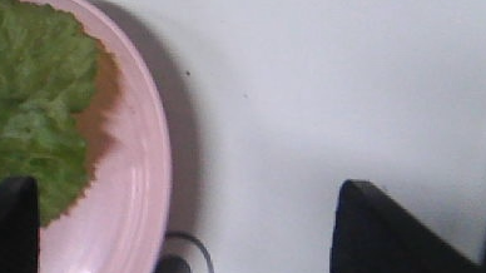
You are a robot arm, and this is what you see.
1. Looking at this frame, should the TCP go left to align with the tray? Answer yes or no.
No
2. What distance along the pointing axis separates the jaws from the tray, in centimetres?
14.9 centimeters
